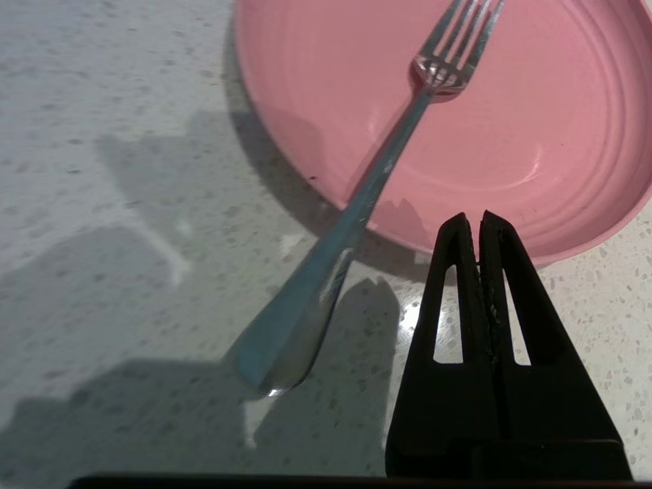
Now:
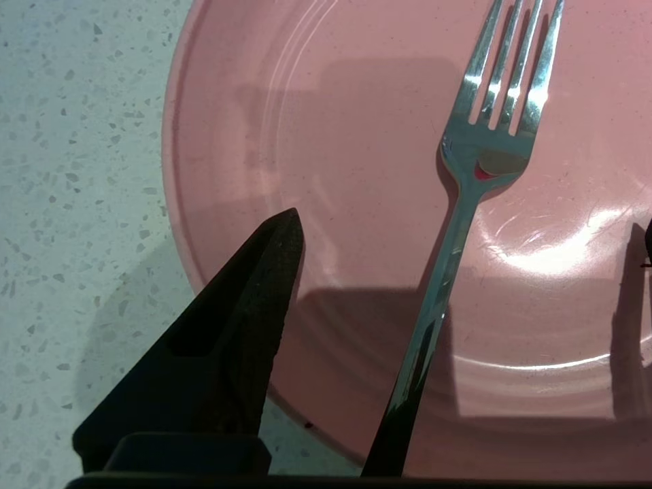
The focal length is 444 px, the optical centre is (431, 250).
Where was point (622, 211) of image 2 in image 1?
[514, 127]
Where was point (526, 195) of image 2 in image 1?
[459, 102]
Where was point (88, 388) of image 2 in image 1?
[91, 166]
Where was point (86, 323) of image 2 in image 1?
[99, 116]
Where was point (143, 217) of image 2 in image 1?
[169, 51]
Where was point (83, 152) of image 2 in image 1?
out of view
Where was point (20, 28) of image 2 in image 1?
out of view
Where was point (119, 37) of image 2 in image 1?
out of view
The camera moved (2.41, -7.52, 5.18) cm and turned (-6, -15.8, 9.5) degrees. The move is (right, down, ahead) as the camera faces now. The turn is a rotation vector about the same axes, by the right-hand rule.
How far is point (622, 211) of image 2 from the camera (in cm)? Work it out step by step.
In image 1: (514, 127)
Lens distortion: small
Corrected for the turn = (514, 127) rotated by (6, 15.8, -9.5) degrees = (627, 36)
Disparity in y = 36 - 211 = -175 px
Pixels from centre = 36 - 250 = -214 px
Depth = (focal length · move down - pixels from centre · move ahead) / disparity = (444 · (-7.52) - (-214) · 5.18) / (-175) = (-3338.88 - (-1108.52)) / (-175) = -2230.36 / (-175) = 12.7 cm
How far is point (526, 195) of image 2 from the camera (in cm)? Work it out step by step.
In image 1: (459, 102)
Lens distortion: small
Corrected for the turn = (459, 102) rotated by (6, 15.8, -9.5) degrees = (559, 25)
Disparity in y = 25 - 195 = -170 px
Pixels from centre = 25 - 250 = -225 px
Depth = (focal length · move down - pixels from centre · move ahead) / disparity = (444 · (-7.52) - (-225) · 5.18) / (-170) = (-3338.88 - (-1165.5)) / (-170) = -2173.38 / (-170) = 12.8 cm
